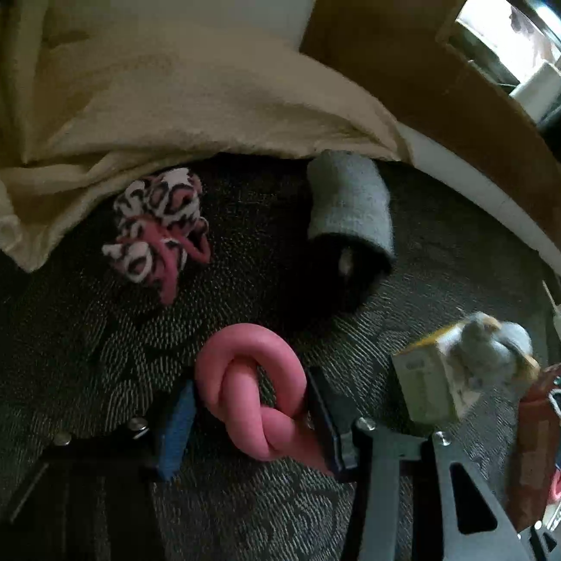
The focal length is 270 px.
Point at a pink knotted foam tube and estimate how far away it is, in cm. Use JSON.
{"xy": [266, 433], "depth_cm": 9.6}
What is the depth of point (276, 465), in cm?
12.4
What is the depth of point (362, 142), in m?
0.201
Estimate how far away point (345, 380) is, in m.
0.146
